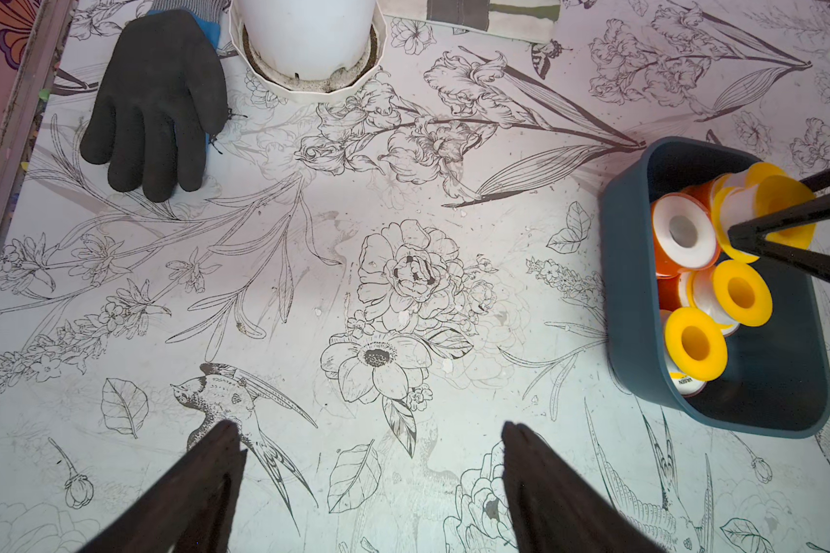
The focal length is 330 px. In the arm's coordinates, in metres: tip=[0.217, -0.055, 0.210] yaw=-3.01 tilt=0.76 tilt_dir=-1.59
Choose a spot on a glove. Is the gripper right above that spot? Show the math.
Glove: at (160, 101)
Spot straight below the gripper: (341, 385)
Error right in the image ≈ -0.175 m
Error up in the image ≈ 0.235 m
Image right, in the arm's axes = (cos(yaw), sin(yaw)) = (cos(-3.01), sin(-3.01)) = (-0.991, -0.131)
Image up, in the arm's axes = (-sin(yaw), cos(yaw)) = (0.131, -0.991)
Move = error right × image right + error up × image up = -0.175 × (-0.991, -0.131) + 0.235 × (0.131, -0.991) = (0.204, -0.210) m
New position = tip + move = (0.217, -0.055) + (0.204, -0.210) = (0.421, -0.265) m
Distance to move = √(0.204² + (-0.210)²) = 0.293 m
Lined up (within 0.02 m)? 0.293 ≥ 0.02, so no
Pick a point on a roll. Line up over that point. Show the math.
Roll: at (686, 247)
Spot straight below the gripper: (341, 385)
Error right in the image ≈ 0.316 m
Error up in the image ≈ 0.115 m
Image right, in the arm's axes = (cos(yaw), sin(yaw)) = (cos(-3.01), sin(-3.01)) = (-0.991, -0.131)
Image up, in the arm's axes = (-sin(yaw), cos(yaw)) = (0.131, -0.991)
Move = error right × image right + error up × image up = 0.316 × (-0.991, -0.131) + 0.115 × (0.131, -0.991) = (-0.298, -0.155) m
New position = tip + move = (0.217, -0.055) + (-0.298, -0.155) = (-0.081, -0.210) m
Distance to move = √((-0.298)² + (-0.155)²) = 0.336 m
Already lined up (within 0.02 m)? 0.336 ≥ 0.02, so no
